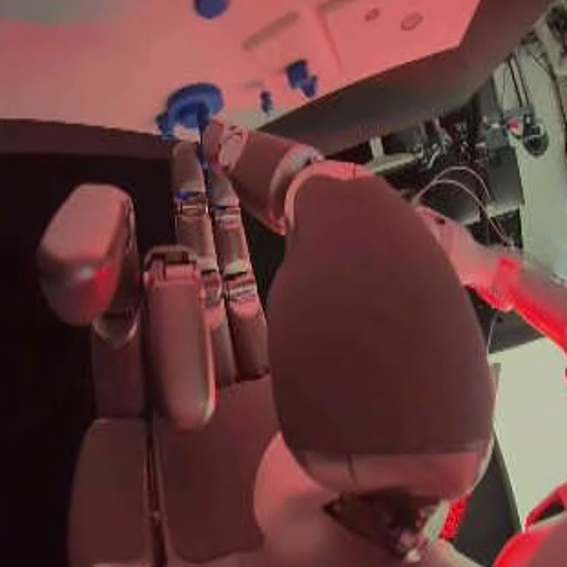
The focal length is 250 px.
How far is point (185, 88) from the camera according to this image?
0.193 m

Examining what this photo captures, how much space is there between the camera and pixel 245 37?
0.153 metres

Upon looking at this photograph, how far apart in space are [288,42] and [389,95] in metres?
0.270

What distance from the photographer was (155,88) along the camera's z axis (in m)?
0.175

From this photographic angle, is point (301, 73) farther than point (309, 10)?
Yes

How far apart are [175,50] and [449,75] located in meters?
0.431

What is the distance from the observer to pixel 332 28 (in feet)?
0.520

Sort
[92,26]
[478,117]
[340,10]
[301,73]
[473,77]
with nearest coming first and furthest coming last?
[92,26] → [340,10] → [301,73] → [473,77] → [478,117]

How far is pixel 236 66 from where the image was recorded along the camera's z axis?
0.612 feet

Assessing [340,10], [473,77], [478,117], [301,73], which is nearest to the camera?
[340,10]

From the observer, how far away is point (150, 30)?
4.38 inches

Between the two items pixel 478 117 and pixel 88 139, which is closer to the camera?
pixel 88 139

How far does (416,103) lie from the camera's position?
414 millimetres

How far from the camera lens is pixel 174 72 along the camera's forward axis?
16.5cm

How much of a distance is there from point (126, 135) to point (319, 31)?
24.2cm

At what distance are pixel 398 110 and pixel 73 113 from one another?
21.97 inches

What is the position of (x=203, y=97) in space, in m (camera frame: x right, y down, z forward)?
(-0.079, -0.143, 0.203)

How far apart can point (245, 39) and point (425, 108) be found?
0.514m

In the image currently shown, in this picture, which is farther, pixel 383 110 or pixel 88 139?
pixel 383 110

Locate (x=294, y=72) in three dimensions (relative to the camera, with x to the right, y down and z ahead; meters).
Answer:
(0.011, -0.162, 0.199)

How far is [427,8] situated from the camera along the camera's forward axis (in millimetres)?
139

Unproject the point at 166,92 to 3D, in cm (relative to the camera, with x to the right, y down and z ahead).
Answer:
(-11.3, -14.2, 18.7)

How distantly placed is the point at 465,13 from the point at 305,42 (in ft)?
0.597
